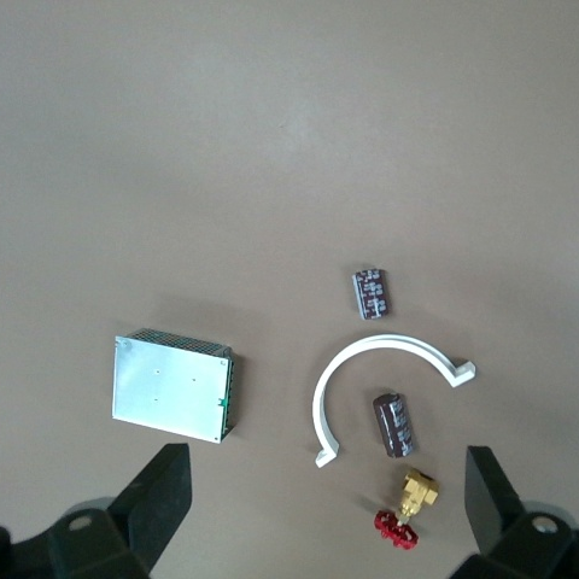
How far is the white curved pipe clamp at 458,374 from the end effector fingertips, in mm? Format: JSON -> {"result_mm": 329}
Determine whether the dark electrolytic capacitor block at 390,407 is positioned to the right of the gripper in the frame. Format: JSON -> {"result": true}
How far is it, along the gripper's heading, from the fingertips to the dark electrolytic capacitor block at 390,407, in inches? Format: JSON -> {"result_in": 12.3}
